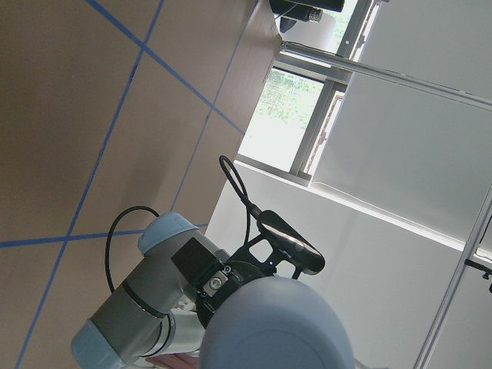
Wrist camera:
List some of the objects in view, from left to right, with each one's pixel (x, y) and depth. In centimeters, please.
1. metal pole: [303, 51], 143.9 cm
2. metal pole: [479, 229], 121.4 cm

